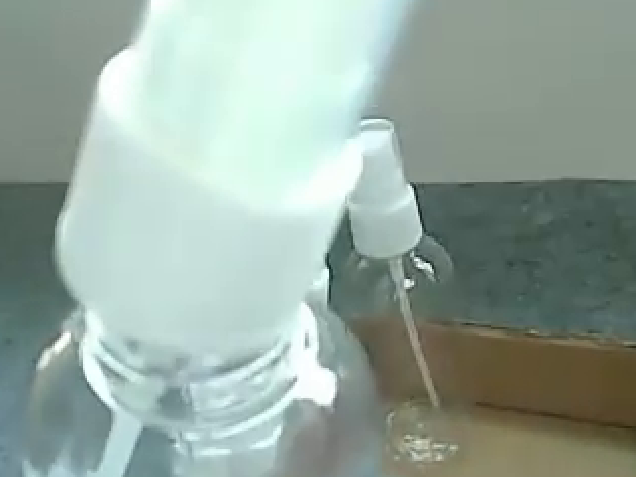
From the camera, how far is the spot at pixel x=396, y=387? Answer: 34.0 cm
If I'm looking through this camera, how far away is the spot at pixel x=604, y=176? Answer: 48.9 cm
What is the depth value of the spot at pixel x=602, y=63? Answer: 45.5 cm
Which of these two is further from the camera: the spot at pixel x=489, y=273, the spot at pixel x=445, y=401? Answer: the spot at pixel x=489, y=273
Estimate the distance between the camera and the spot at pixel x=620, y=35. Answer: 44.5 cm
